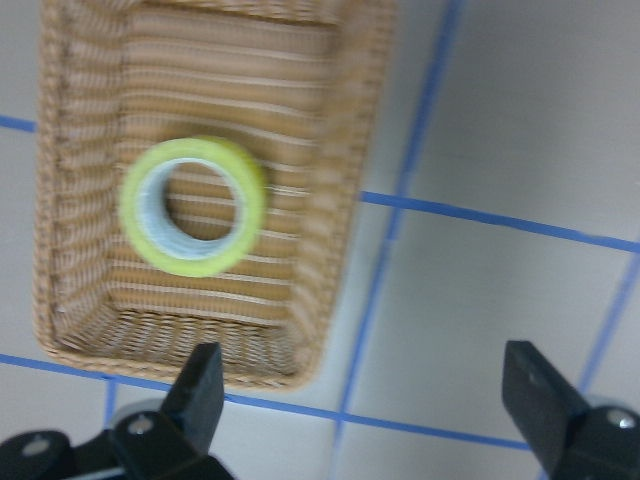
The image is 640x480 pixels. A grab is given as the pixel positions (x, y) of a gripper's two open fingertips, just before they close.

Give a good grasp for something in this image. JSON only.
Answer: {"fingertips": [[144, 142], [181, 182]]}

